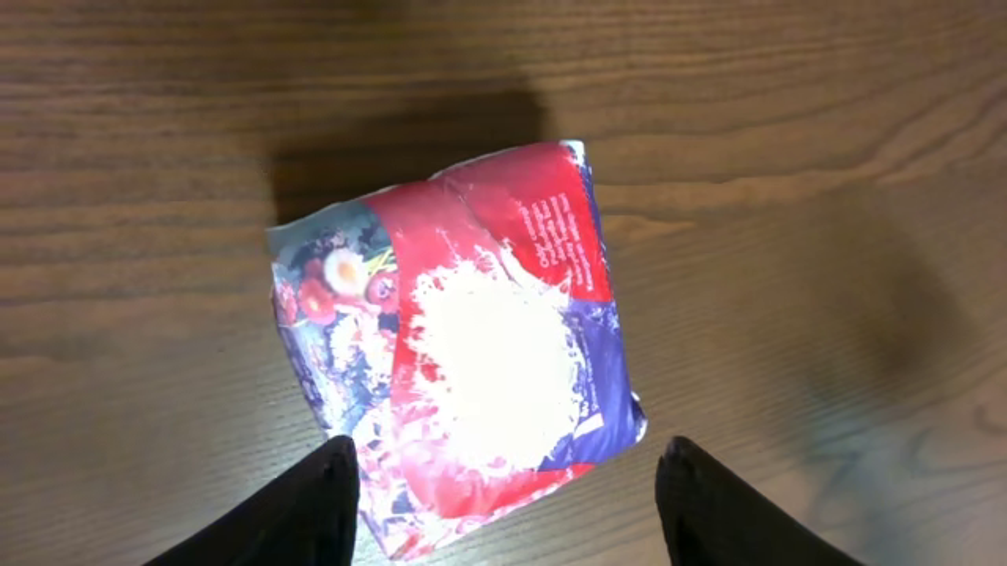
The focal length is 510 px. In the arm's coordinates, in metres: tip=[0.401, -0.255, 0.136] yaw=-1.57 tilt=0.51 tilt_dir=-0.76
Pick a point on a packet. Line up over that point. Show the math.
Packet: at (458, 332)
Spot straight below the gripper: (416, 364)
Gap right in the image ≈ 0.015 m
Gap up in the image ≈ 0.010 m
Image right, in the arm's axes = (cos(yaw), sin(yaw)) = (cos(-1.57), sin(-1.57)) = (0.001, -1.000)
Image up, in the arm's axes = (-sin(yaw), cos(yaw)) = (1.000, 0.001)
Move = gap right × image right + gap up × image up = 0.015 × (0.001, -1.000) + 0.010 × (1.000, 0.001) = (0.010, -0.015) m
Target = tip + move = (0.401, -0.255) + (0.010, -0.015) = (0.411, -0.270) m
Length of the move = √(0.010² + (-0.015)²) = 0.018 m
Lined up already (within 0.02 m)? 0.018 < 0.02, so yes
